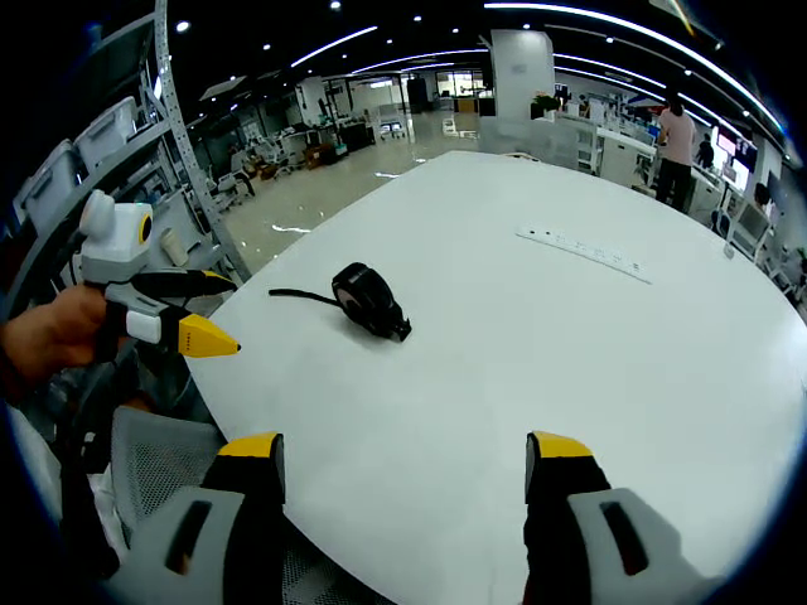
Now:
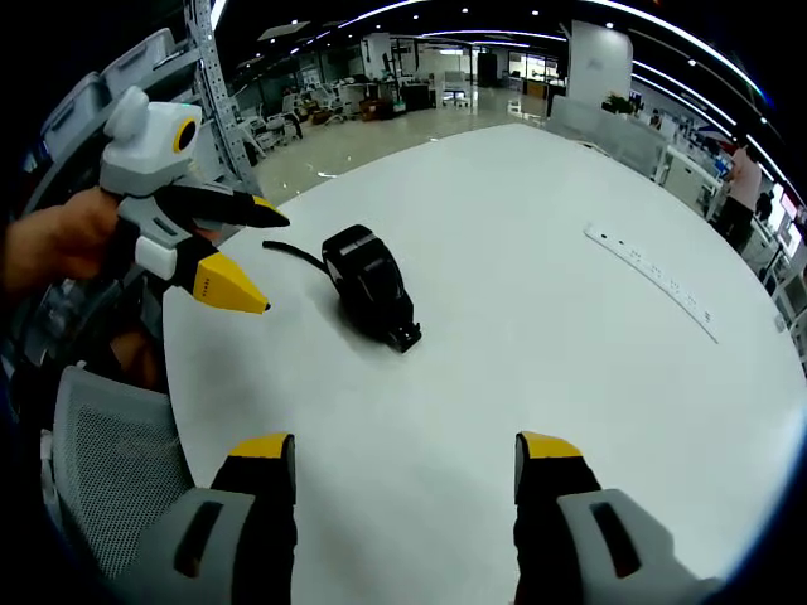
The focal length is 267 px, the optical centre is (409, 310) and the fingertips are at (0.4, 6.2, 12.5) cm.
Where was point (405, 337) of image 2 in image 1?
[401, 331]
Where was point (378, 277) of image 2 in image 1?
[376, 294]
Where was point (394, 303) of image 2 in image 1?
[389, 310]
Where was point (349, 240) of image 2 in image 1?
[353, 272]
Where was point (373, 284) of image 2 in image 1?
[375, 298]
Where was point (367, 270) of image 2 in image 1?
[369, 290]
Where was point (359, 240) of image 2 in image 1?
[359, 271]
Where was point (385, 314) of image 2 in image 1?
[385, 317]
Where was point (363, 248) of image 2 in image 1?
[364, 276]
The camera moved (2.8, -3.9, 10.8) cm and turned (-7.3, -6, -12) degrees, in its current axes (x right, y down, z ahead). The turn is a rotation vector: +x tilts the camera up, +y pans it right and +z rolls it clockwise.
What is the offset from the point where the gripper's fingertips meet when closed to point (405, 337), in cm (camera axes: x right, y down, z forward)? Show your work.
In image 1: (401, 331)
Lens distortion: small
Corrected for the turn = (401, 331) rotated by (7.3, 6, 12) degrees = (428, 298)
Shift in y = 298 - 337 = -39 px
Pixels from centre = 298 - 310 = -12 px
Depth = (focal length × move down - pixels from centre × move ahead) / shift = (267 × (-3.9) - (-12) × 10.8) / (-39) = (-1041.3 - (-129.6)) / (-39) = -911.7 / (-39) = 23.4 cm
Right of the camera = (x - centre x) × depth / focal length = (405 - 409) × 23.4 / 267 = -0.4 cm
Down from the camera = (y - centre y) × depth / focal length = (337 - 310) × 23.4 / 267 = 2.4 cm
Offset = (right, down, depth) - fingertips = (-0.4, 2.4, 23.4) - (0.4, 6.2, 12.5) = (-0.8, -3.8, 10.9) cm
Is that point where the fingertips would close? no
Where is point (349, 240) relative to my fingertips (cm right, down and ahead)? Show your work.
In image 1: (353, 272)
Lens distortion: small
Corrected for the turn = (353, 272) rotated by (7.3, 6, 12) degrees = (393, 229)
Shift in x = 393 - 349 = 44 px
Pixels from centre = 393 - 409 = -16 px
Depth = (focal length × move right - pixels from centre × move ahead) / shift = (267 × 2.8 - (-16) × 10.8) / 44 = (747.6 - (-172.8)) / 44 = 920.4 / 44 = 20.9 cm
Right of the camera ≈ -4.8 cm
Down from the camera ≈ -5.8 cm
Offset = (right, down, depth) - fingertips = (-4.8, -5.8, 20.9) - (0.4, 6.2, 12.5) = (-5.2, -12.0, 8.4) cm
Is that point where the fingertips would close? no
